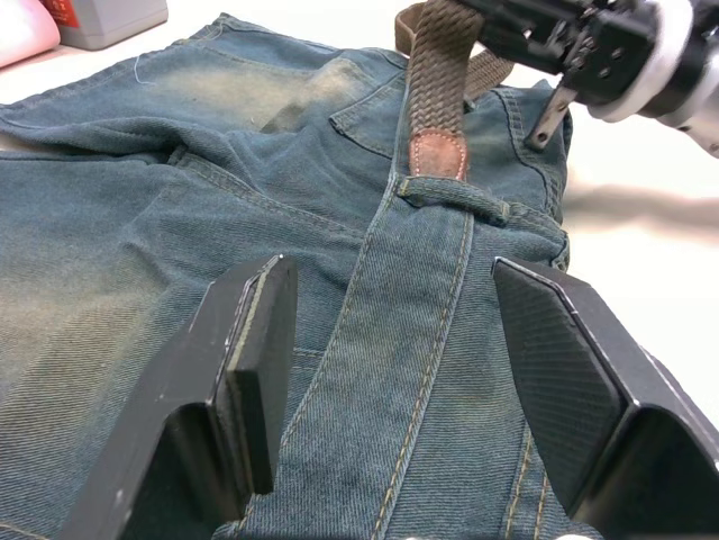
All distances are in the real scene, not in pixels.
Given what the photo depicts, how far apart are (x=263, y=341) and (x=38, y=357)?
159mm

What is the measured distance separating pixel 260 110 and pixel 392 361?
23.2 centimetres

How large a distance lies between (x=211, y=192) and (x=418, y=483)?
18.4 centimetres

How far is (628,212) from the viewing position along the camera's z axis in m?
0.267

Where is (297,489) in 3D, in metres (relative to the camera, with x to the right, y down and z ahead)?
(-0.019, 0.069, 0.138)

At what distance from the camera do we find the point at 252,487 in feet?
0.218

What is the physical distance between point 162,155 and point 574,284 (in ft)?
0.845

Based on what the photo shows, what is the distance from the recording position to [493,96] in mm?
326

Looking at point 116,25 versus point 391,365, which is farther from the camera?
point 116,25

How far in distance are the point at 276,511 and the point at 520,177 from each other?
22.0 centimetres

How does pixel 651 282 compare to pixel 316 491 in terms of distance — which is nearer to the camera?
pixel 316 491

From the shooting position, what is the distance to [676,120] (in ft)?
0.781

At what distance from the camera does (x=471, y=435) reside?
150 mm

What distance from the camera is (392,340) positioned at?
17.8 cm

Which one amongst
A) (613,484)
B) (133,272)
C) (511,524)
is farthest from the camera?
(133,272)

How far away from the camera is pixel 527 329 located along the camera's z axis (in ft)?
0.267

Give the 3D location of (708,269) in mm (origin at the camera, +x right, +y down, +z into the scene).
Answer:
(188, 0, 232)

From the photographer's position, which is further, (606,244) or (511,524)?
(606,244)

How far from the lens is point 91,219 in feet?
0.763

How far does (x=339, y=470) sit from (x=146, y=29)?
483 mm

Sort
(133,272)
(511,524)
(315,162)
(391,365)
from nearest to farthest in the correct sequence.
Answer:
(511,524), (391,365), (133,272), (315,162)

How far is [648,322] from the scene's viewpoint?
204 millimetres

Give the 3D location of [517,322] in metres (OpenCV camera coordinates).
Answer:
(0.031, 0.010, 0.086)
